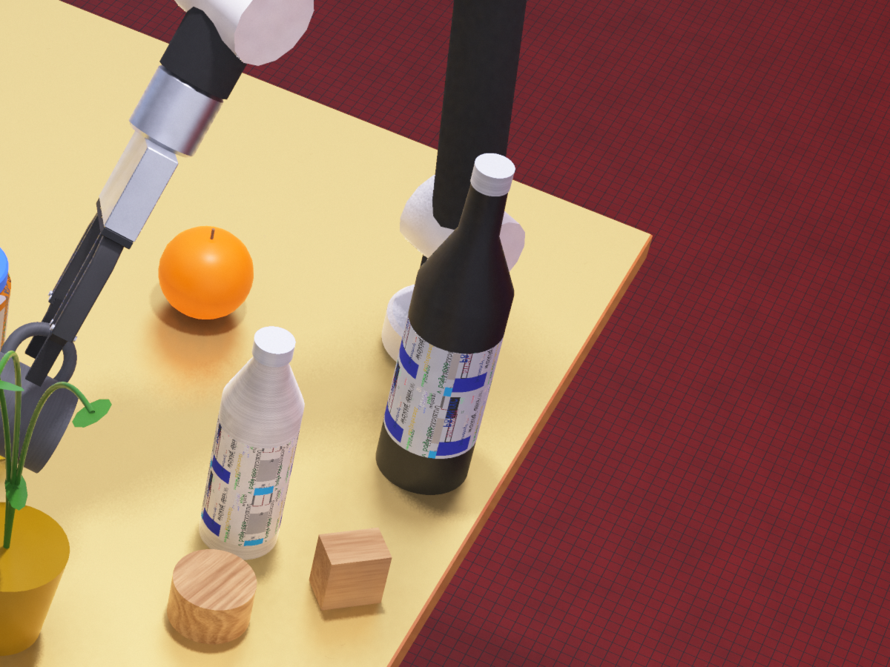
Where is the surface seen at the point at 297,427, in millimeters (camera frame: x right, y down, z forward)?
(-108, 70, 1993)

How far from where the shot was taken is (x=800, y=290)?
3793 mm

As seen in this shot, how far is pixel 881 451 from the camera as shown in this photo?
3558mm

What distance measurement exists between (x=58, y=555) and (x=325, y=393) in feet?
1.213

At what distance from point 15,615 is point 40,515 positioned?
0.257 feet

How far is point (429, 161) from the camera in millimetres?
2492

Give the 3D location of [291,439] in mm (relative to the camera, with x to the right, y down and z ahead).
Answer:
(-113, 78, 1993)

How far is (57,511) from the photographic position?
205.9cm

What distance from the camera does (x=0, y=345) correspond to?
2117mm

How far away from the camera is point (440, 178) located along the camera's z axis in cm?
215.4

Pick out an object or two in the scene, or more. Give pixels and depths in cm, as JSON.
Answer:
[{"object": "block", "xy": [350, 568], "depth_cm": 201.0}, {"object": "mug", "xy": [51, 410], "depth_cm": 192.6}]

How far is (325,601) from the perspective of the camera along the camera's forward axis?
202.5 cm

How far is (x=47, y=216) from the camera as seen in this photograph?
2.327 m

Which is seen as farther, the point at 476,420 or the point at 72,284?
the point at 476,420

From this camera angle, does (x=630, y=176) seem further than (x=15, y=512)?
Yes

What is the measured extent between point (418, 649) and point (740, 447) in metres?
0.604

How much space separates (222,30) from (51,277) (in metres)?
0.460

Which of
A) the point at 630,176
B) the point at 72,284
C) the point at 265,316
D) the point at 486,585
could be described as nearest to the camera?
the point at 72,284
